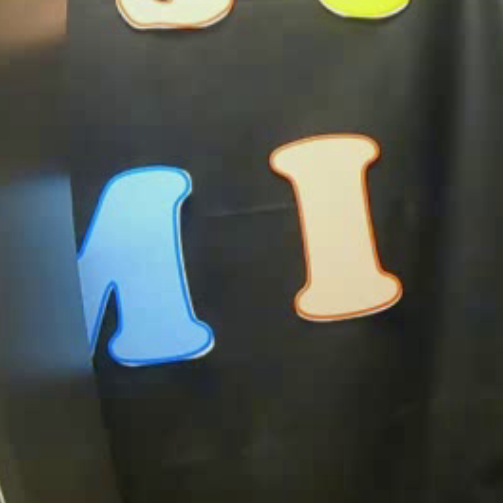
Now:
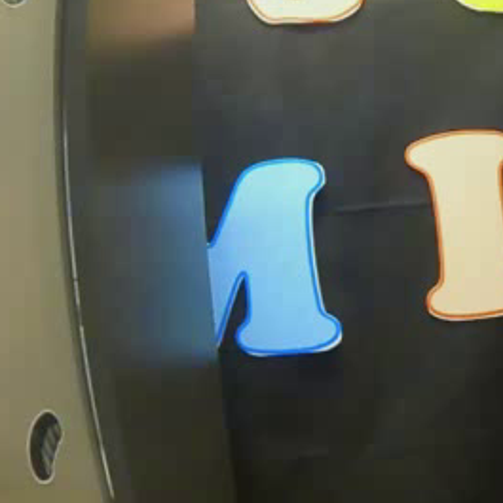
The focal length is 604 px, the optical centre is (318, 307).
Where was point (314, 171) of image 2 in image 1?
[180, 179]
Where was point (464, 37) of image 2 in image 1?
[329, 42]
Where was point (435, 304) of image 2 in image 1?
[303, 306]
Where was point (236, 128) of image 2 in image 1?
[102, 135]
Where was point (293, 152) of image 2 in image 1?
[159, 160]
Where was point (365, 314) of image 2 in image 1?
[235, 319]
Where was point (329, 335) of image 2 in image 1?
[201, 341]
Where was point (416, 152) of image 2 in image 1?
[281, 157]
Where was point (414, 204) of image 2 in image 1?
[280, 208]
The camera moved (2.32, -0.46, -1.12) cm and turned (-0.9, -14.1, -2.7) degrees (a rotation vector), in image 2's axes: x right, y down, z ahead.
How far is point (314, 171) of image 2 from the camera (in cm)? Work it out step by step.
Same point in image 1: (180, 179)
Lens distortion: too large to triangulate
Depth by eye: about 80.0 cm
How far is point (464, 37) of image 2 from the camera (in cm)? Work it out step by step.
Same point in image 1: (329, 42)
Lens distortion: too large to triangulate
Depth by eye: about 81.0 cm
